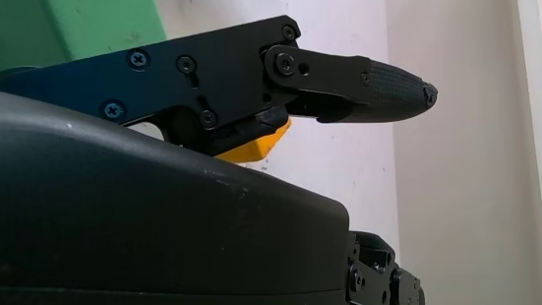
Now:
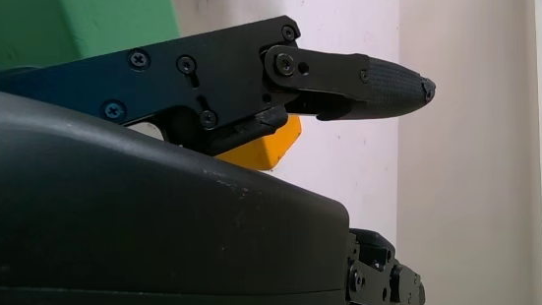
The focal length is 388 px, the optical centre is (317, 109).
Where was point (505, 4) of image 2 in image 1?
[489, 1]
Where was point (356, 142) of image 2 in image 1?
[350, 142]
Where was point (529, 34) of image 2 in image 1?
[515, 29]
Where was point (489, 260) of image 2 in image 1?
[493, 256]
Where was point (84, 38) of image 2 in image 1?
[67, 24]
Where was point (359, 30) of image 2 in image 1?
[346, 32]
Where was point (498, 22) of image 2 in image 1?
[483, 19]
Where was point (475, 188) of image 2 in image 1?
[474, 184]
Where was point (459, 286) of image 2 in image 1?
[466, 285]
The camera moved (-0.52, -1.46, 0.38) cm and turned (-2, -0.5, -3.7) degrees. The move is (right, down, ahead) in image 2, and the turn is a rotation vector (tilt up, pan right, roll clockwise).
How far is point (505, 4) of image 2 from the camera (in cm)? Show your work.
In image 1: (489, 1)
Lens distortion: small
Without the rotation = (489, 1) rotated by (2, 0.5, 3.7) degrees = (502, -3)
Disparity in y = -3 - 4 = -7 px, too small to triangulate
Depth by eye ≈ 87.6 cm
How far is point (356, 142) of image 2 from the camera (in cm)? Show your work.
In image 1: (350, 142)
Lens distortion: small
Without the rotation = (350, 142) rotated by (2, 0.5, 3.7) degrees = (352, 131)
Disparity in y = 131 - 142 = -11 px
Pixels from centre = 131 - 109 = 22 px
Depth = (focal length × move down - pixels from centre × move ahead) / disparity = (388 × (-1.46) - 22 × 0.38) / (-11) = (-566.48 - 8.36) / (-11) = -574.84 / (-11) = 52.3 cm
